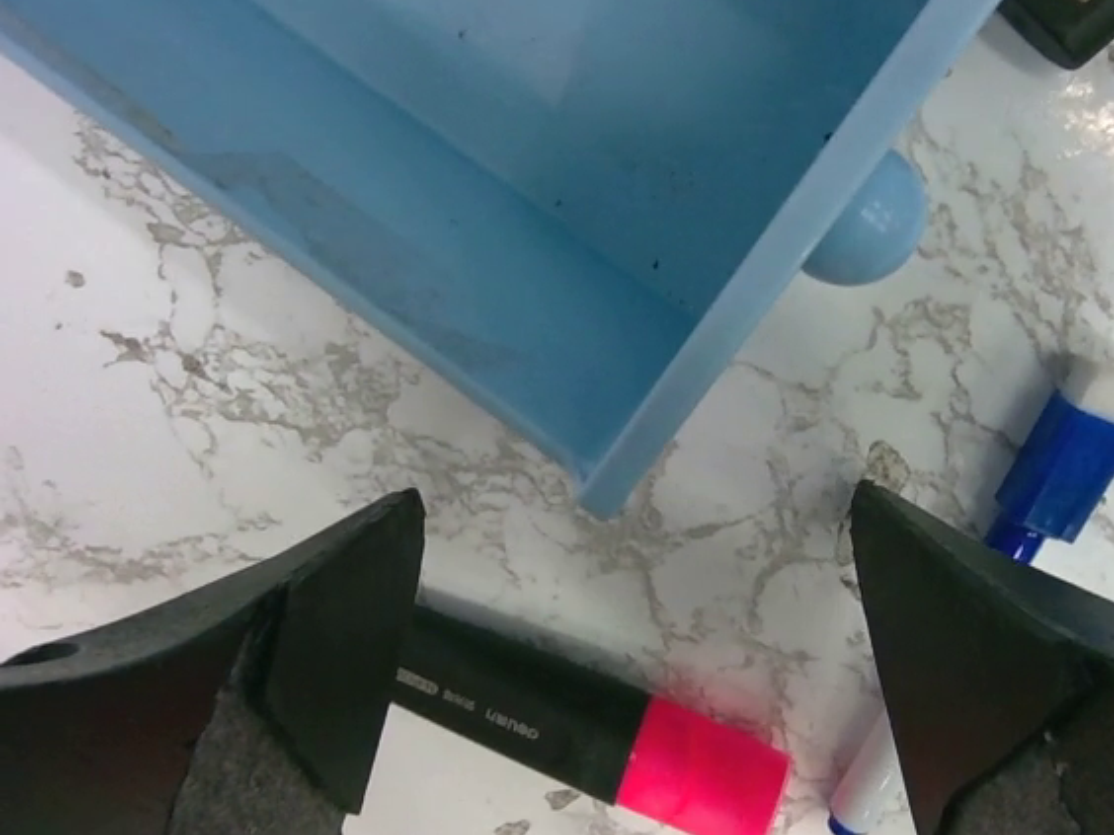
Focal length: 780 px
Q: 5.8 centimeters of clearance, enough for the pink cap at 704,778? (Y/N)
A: Y
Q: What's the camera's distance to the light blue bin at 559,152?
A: The z-distance from the camera to the light blue bin at 559,152 is 14.5 centimeters.
